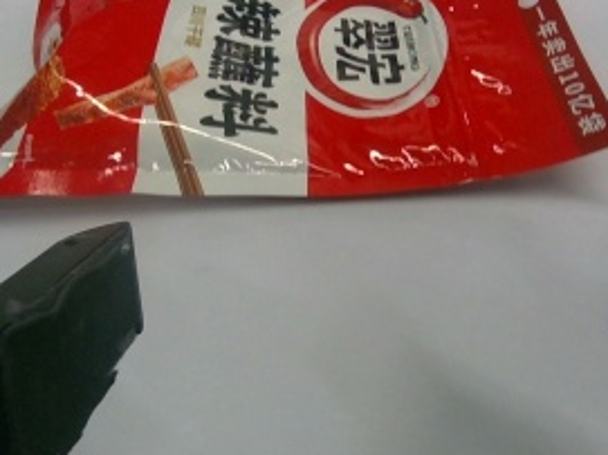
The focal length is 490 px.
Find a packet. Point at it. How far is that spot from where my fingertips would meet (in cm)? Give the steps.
Where the fingertips would meet: pixel (369, 238), depth ~ 11.2 cm
Packet: pixel (362, 70), depth ~ 19.8 cm
Ahead = object depth - fingertip depth = 19.8 - 11.2 = 8.6 cm
Right of the fingertips ~ 0.4 cm
Down from the fingertips ~ -6.3 cm
Total distance = sqrt(ahead**2 + right**2 + down**2) = sqrt(8.6**2 + 0.4**2 + (-6.3)**2) = 10.7 cm
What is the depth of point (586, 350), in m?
0.138
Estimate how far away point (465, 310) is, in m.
0.147
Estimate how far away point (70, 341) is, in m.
0.068
